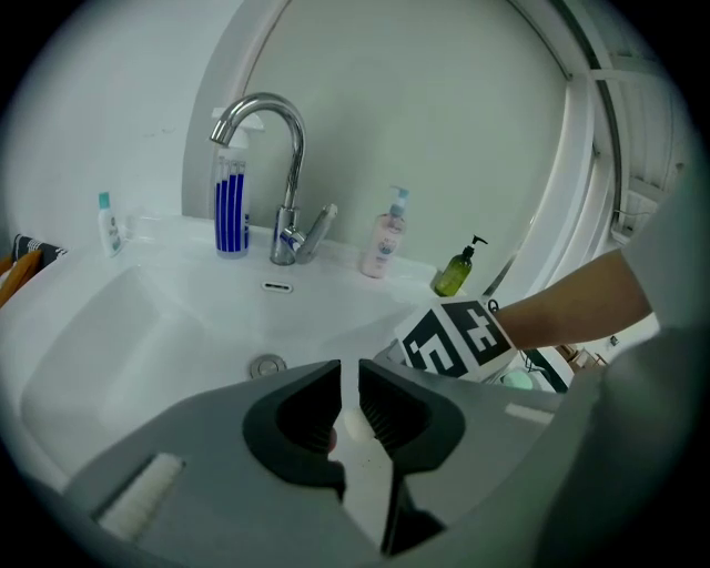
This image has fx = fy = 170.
How far into the scene is the spot at pixel 381,201, counting from the camera? Tell me briefly.
0.533 m from the camera.
What is the distance between the spot at pixel 279,148 and the spot at pixel 386,381, measured point to point? Tell me briefly.
0.561 m or so.
Looking at this photo, what's the depth of the spot at pixel 462,168? Tell me briefly.
Looks like 0.504 m.
Okay, the spot at pixel 241,172 versus the spot at pixel 488,264: which one's closer to the camera? Tell me briefly.
The spot at pixel 241,172.
